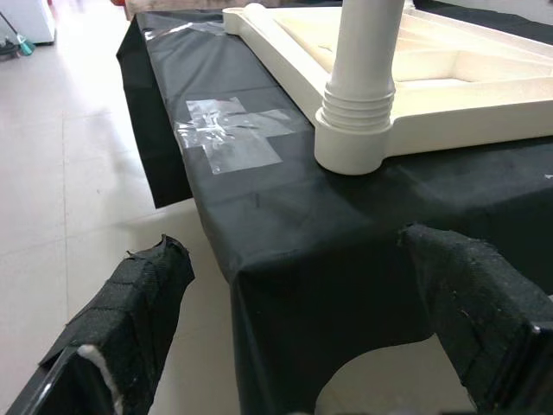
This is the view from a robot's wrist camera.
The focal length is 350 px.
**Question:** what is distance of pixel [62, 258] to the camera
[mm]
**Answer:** 1156 millimetres or so.

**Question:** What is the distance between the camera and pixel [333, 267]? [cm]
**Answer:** About 20.4 centimetres from the camera.

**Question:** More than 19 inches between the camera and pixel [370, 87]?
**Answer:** no

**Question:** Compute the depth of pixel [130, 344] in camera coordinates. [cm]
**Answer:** 6.8 centimetres.

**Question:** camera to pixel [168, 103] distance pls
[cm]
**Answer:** Approximately 37.7 centimetres.

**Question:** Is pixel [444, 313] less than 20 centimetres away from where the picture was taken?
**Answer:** yes

